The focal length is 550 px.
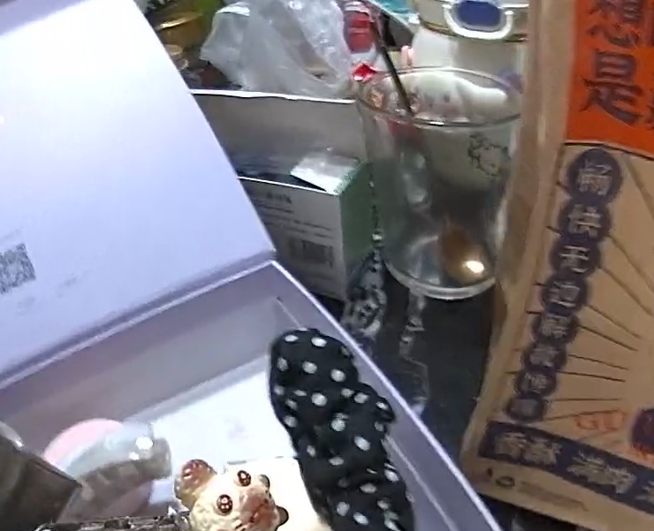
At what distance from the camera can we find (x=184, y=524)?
0.306 feet

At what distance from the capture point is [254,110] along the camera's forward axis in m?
0.28

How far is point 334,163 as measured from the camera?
28.3 centimetres

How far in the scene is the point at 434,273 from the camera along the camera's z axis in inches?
12.07

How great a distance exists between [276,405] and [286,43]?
0.26m

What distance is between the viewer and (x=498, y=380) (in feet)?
0.55

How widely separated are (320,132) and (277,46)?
0.09 meters

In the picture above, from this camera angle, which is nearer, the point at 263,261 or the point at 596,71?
the point at 596,71

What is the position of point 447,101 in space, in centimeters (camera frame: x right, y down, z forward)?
(7.6, -10.0, 31.4)

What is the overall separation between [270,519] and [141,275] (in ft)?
0.51

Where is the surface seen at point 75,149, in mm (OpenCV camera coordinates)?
(-113, -59, 233)

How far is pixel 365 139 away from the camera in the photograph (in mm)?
281

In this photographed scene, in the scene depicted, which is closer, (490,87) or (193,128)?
(193,128)

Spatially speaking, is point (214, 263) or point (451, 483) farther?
point (214, 263)

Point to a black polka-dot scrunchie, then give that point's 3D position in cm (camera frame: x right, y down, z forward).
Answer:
(336, 432), at (0.3, 4.3, 13.8)

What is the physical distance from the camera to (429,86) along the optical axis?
0.32 meters

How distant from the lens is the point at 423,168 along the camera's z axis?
0.998 feet

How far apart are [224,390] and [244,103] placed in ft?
0.49
